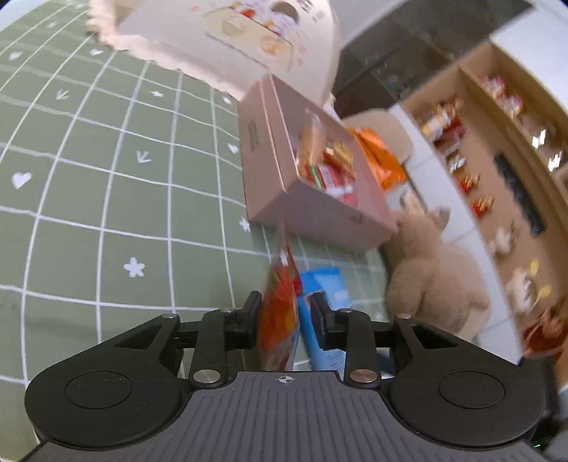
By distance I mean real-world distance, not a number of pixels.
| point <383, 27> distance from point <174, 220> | 212.4 cm |
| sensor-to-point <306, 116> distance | 37.0 cm |
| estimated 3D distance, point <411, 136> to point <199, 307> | 138.9 cm |
